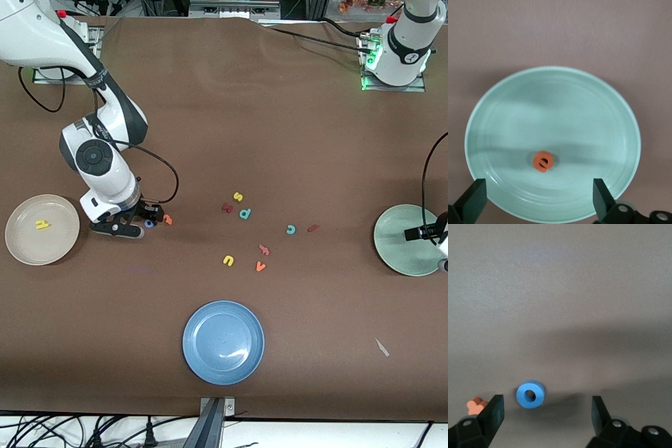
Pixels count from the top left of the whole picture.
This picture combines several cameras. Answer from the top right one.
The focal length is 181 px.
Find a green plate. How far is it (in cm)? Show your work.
Location: (494, 112)
Edge pixels: (464, 145), (640, 145)
Span in pixels = 640 - 464 = 176 px
Physical span ≈ 19.5 cm
Depth = focal length * physical span / span in pixels = 181 * 19.5 / 176 = 20.1 cm
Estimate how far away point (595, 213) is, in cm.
22.5
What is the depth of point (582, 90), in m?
0.200
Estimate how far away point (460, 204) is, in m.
0.114
